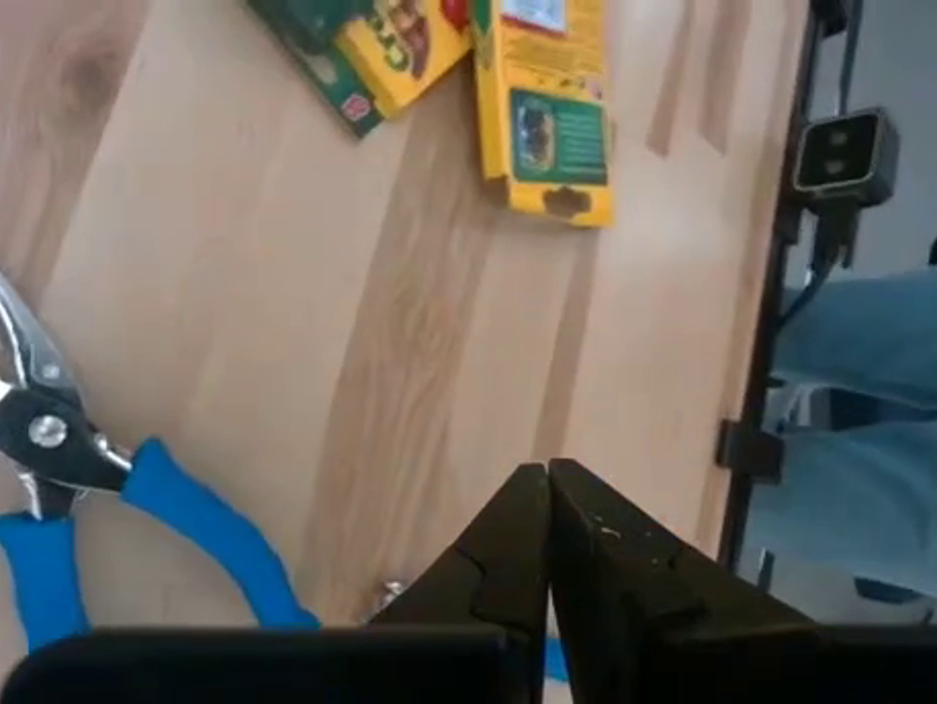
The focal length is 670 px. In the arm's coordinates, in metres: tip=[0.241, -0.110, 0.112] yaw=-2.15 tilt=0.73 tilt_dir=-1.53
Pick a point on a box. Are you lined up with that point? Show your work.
Box: pixel (539, 37)
Where the gripper would land if lowered straight down: (289, 450)
Gap right in the image ≈ 0.088 m
Gap up in the image ≈ 0.157 m
Image right, in the arm's axes = (cos(yaw), sin(yaw)) = (cos(-2.15), sin(-2.15)) = (-0.547, -0.837)
Image up, in the arm's axes = (-sin(yaw), cos(yaw)) = (0.837, -0.547)
Move = gap right × image right + gap up × image up = 0.088 × (-0.547, -0.837) + 0.157 × (0.837, -0.547) = (0.083, -0.160) m
Goal = tip + move = (0.241, -0.110) + (0.083, -0.160) = (0.324, -0.270) m
Length of the move = √(0.083² + (-0.160)²) = 0.180 m
Lined up (within 0.02 m)? 0.180 ≥ 0.02, so no
